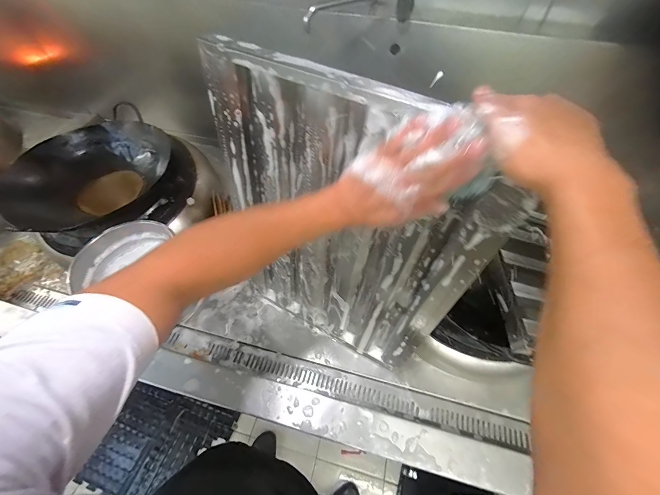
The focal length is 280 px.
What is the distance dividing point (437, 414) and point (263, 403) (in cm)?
40.8

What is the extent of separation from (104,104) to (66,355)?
151.4 cm

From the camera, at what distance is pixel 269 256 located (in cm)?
35.0

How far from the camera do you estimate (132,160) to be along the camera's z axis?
3.006 ft

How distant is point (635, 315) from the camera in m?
0.15

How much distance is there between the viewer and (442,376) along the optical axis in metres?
0.70

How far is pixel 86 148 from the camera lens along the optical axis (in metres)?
0.88

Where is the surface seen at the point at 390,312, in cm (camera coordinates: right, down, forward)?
(12.5, 13.5, 58.1)

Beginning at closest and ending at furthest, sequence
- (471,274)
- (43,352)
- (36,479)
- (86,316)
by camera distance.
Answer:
(36,479) → (43,352) → (86,316) → (471,274)

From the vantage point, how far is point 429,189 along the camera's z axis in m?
0.32

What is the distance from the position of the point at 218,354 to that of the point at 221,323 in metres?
0.08

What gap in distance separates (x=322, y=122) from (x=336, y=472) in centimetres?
133.9

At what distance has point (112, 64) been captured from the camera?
1.18 m

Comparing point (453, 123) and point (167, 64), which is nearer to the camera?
point (453, 123)

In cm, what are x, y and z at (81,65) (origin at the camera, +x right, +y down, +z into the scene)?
(-104.4, -76.5, 119.2)

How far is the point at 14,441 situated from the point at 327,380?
60.0 centimetres

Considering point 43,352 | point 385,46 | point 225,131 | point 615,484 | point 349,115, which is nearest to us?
point 615,484

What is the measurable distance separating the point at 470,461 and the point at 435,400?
137mm

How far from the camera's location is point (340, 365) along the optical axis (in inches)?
28.92

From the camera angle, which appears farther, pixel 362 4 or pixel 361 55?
pixel 361 55

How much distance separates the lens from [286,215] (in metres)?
0.35

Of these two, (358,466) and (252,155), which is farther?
(358,466)

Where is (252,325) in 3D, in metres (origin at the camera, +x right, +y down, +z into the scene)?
(-0.212, 0.214, 0.773)
